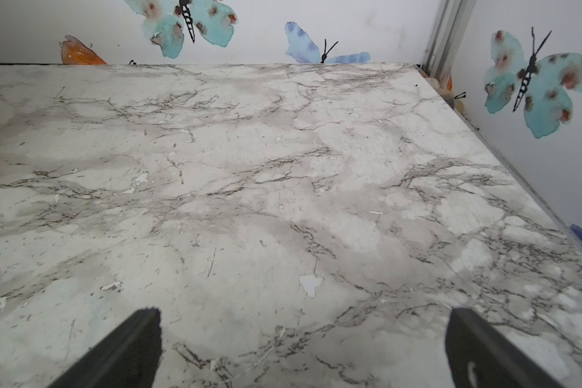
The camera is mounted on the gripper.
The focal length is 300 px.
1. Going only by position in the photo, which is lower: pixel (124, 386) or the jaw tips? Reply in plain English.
In the photo, pixel (124, 386) appears lower than the jaw tips.
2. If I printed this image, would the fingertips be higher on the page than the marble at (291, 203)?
No.
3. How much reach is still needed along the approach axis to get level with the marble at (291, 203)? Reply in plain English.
To be level with the marble at (291, 203), the gripper must still advance 144 mm.
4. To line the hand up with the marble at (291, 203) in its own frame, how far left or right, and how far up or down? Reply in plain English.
The in-plane displacement from the gripper axis to the marble at (291, 203) amounts to 5 mm to the left and 56 mm down.
